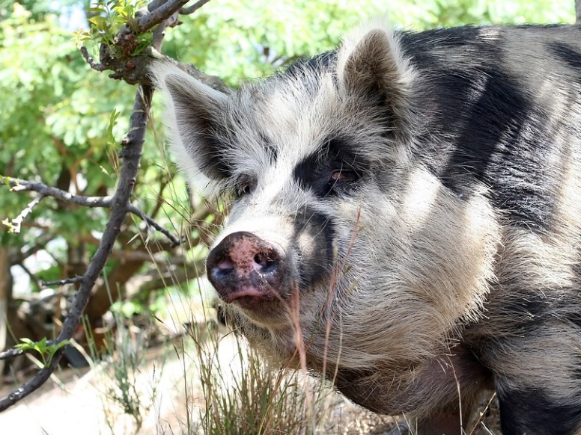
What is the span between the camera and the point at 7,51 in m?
8.48

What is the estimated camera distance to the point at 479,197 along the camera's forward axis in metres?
2.67

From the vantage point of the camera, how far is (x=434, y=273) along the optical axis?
8.77 ft

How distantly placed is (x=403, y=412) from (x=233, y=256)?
123 cm

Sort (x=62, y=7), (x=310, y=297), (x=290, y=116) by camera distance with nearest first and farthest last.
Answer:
(x=310, y=297)
(x=290, y=116)
(x=62, y=7)

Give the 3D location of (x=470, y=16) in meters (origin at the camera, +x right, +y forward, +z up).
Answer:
(2.30, 9.20, 2.57)

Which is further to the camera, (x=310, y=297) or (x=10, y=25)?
(x=10, y=25)

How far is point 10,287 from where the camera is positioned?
13.3 m

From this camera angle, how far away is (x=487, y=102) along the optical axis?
2.77m

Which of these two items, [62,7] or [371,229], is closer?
[371,229]

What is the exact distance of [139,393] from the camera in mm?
4364

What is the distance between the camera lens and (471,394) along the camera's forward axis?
10.4 feet

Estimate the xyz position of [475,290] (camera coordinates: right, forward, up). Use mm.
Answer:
(683, 2667, -270)

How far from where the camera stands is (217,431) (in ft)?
9.99

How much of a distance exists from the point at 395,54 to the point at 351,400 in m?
1.41

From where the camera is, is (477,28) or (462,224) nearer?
(462,224)

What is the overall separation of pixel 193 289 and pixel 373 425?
23.2ft

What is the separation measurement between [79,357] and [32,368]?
3.70 feet

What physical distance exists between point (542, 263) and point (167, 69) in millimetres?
1707

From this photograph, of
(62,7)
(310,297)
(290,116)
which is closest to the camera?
(310,297)

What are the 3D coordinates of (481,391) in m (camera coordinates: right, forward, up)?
(0.86, 3.24, -0.78)

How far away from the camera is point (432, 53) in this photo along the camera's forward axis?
295 centimetres

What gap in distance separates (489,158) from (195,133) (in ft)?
4.28
